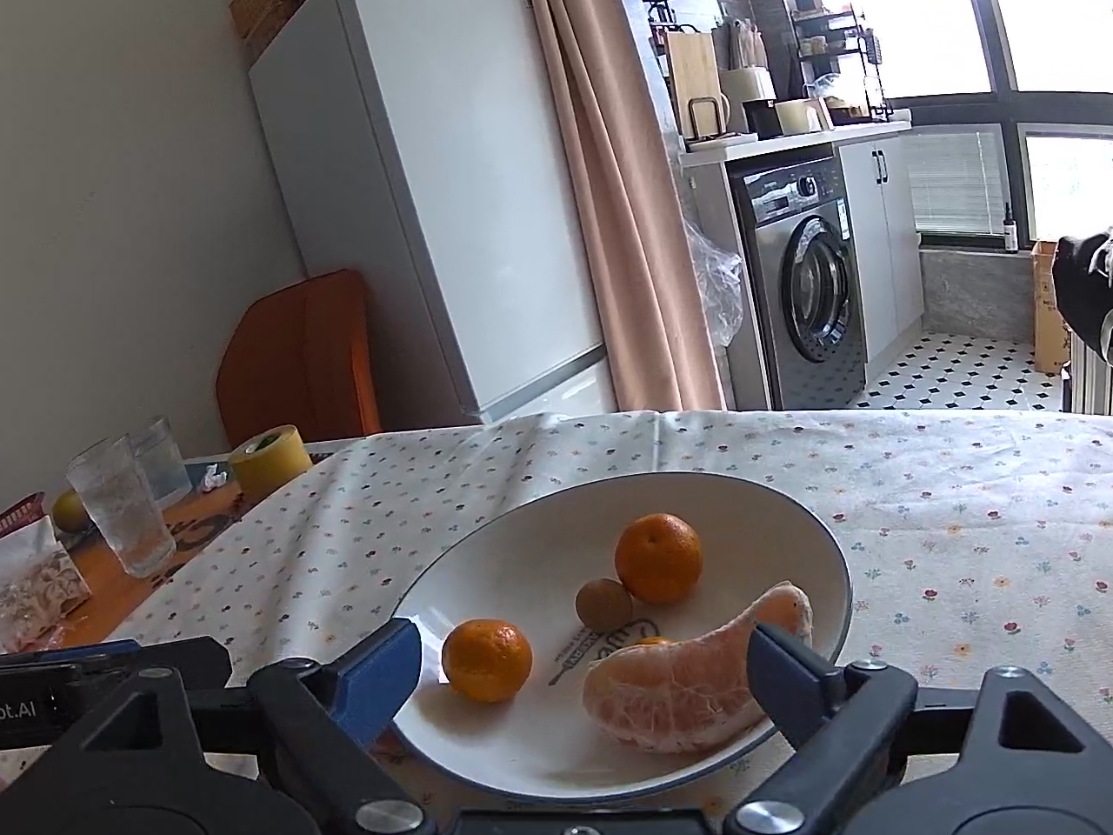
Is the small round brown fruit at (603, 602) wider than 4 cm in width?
No.

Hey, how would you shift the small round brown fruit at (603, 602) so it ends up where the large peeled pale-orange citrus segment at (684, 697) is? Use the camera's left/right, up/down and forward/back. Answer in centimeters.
2.7 to the right / 2.1 down / 7.5 back

